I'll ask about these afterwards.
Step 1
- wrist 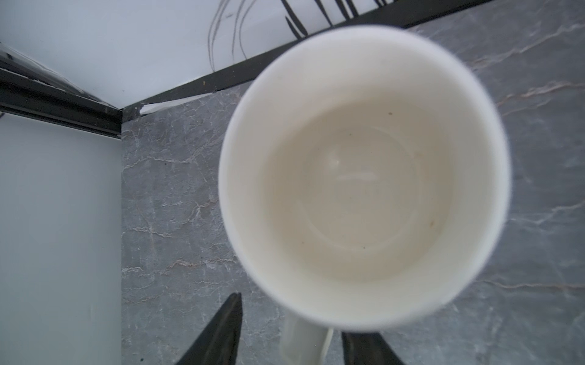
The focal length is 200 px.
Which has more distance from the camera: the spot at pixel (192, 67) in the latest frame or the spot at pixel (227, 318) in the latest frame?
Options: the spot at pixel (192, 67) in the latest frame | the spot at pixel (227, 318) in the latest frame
the spot at pixel (192, 67) in the latest frame
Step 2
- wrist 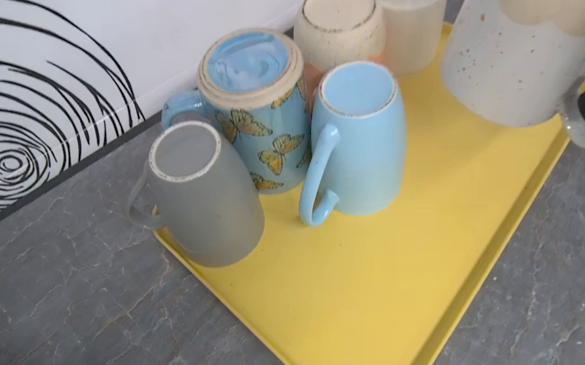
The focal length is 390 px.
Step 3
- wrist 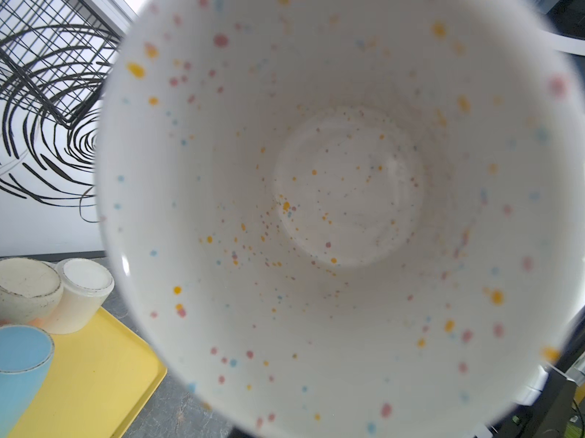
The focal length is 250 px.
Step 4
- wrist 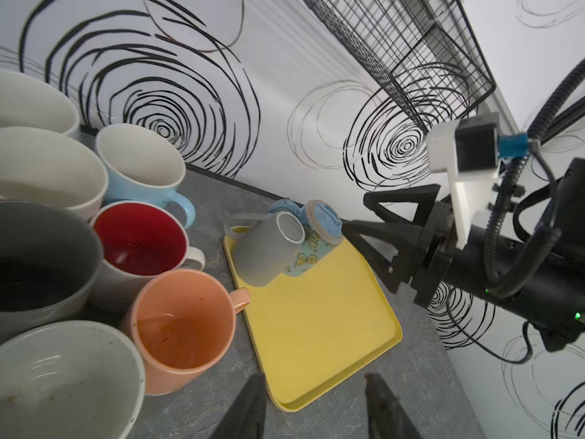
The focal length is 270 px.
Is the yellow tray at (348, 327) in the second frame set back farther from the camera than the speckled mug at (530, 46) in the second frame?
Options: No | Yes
Yes
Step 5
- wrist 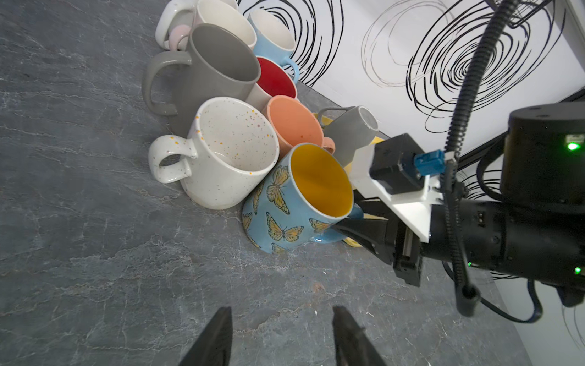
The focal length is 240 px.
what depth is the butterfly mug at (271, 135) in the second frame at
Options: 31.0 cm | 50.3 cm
31.0 cm
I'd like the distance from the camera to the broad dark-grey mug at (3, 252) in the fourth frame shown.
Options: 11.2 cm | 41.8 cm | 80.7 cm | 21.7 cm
21.7 cm
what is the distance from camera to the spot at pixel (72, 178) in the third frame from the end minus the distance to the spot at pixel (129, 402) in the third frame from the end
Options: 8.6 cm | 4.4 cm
8.6 cm
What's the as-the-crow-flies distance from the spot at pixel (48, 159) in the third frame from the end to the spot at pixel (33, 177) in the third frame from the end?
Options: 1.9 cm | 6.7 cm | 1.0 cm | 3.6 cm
3.6 cm
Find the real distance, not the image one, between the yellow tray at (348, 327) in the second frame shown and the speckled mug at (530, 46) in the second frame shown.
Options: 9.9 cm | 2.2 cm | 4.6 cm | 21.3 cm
21.3 cm
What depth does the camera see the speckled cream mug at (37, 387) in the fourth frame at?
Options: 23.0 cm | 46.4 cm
23.0 cm
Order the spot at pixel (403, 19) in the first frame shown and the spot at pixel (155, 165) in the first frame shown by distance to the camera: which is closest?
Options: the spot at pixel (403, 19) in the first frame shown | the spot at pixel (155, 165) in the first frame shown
the spot at pixel (403, 19) in the first frame shown
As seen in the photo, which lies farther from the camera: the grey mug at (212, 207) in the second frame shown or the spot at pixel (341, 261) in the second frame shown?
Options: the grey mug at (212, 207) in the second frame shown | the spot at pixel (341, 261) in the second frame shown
the spot at pixel (341, 261) in the second frame shown
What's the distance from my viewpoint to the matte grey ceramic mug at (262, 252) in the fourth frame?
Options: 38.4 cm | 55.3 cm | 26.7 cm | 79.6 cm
38.4 cm
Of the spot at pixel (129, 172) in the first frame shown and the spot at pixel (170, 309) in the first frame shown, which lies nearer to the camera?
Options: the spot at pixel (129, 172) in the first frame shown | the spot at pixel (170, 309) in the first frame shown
the spot at pixel (170, 309) in the first frame shown
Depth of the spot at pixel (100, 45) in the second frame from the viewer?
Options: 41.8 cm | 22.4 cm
41.8 cm
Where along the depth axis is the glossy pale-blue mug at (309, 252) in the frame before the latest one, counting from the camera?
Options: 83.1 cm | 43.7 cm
43.7 cm
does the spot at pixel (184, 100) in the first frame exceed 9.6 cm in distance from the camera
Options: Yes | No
Yes
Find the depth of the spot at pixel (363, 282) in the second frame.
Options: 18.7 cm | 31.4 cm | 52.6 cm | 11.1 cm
31.4 cm
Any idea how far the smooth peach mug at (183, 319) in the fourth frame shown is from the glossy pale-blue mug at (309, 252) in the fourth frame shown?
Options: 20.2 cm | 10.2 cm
20.2 cm
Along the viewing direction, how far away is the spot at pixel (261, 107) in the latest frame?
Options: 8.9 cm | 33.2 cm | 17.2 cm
33.2 cm
